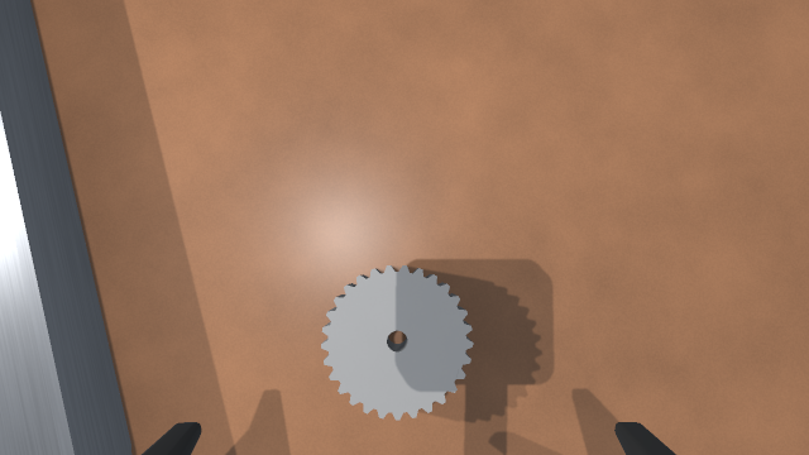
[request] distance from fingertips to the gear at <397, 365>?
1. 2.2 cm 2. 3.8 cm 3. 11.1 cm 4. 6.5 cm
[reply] 2
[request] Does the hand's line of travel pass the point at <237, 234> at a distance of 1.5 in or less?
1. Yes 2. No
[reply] 2
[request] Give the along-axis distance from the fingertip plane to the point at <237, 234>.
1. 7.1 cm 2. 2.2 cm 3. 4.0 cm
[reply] 1
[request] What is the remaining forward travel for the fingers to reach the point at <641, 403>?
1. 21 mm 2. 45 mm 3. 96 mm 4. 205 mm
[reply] 2
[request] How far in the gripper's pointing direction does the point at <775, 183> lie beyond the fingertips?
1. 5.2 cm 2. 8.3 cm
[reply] 2
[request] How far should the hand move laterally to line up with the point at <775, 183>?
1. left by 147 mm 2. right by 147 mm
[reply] 2
